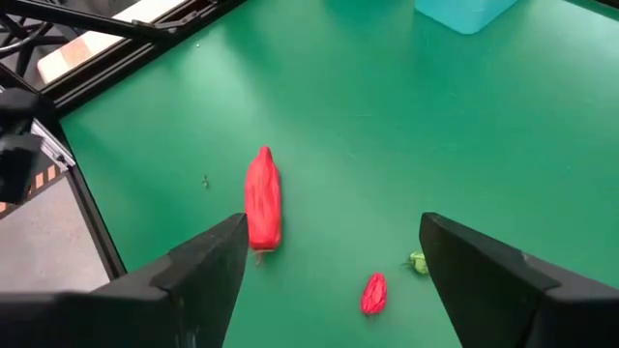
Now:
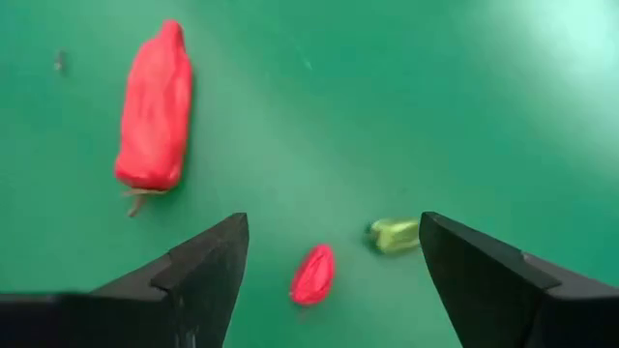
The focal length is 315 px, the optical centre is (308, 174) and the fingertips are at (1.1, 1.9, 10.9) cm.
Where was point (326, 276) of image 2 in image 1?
[381, 294]
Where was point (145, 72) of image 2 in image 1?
[253, 180]
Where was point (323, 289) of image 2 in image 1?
[380, 302]
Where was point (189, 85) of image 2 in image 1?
[278, 182]
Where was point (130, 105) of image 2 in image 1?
[248, 202]
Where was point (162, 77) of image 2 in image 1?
[263, 181]
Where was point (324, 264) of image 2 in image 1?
[379, 285]
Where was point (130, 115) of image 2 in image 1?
[249, 207]
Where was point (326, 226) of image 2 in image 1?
[378, 260]
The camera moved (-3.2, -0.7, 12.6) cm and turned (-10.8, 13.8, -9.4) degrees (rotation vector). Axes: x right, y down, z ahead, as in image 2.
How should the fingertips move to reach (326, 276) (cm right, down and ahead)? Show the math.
Match in image 1: (381, 294)
Lens distortion: small
With the camera's turn undone = (381, 294) rotated by (10.8, -13.8, 9.4) degrees = (288, 232)
Disparity in y = 232 - 276 = -44 px
Pixels from centre = 232 - 174 = 58 px
Depth = (focal length * move down - pixels from centre * move ahead) / disparity = (315 * (-0.7) - 58 * 12.6) / (-44) = (-220.5 - 730.8) / (-44) = -951.3 / (-44) = 21.6 cm
Right of the camera = (x - centre x) * depth / focal length = (326 - 308) * 21.6 / 315 = 1.2 cm
Down from the camera = (y - centre y) * depth / focal length = (276 - 174) * 21.6 / 315 = 7.0 cm
From the fingertips = (right, down, depth) - fingertips = (1.2, 7.0, 21.6) - (1.1, 1.9, 10.9) = (0.1, 5.1, 10.7) cm
Between the fingers? no
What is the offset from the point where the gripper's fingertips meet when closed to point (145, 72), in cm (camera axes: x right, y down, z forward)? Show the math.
Match in image 1: (253, 180)
Lens distortion: small
With the camera's turn undone = (253, 180) rotated by (10.8, -13.8, 9.4) degrees = (173, 102)
Disparity in y = 102 - 72 = 30 px
Pixels from centre = 102 - 174 = -72 px
Depth = (focal length * move down - pixels from centre * move ahead) / disparity = (315 * (-0.7) - (-72) * 12.6) / 30 = (-220.5 - (-907.2)) / 30 = 686.7 / 30 = 22.9 cm
Right of the camera ~ -12.0 cm
Down from the camera ~ -7.4 cm
From the fingertips = (right, down, depth) - fingertips = (-12.0, -7.4, 22.9) - (1.1, 1.9, 10.9) = (-13.1, -9.3, 12.0) cm
Between the fingers? no
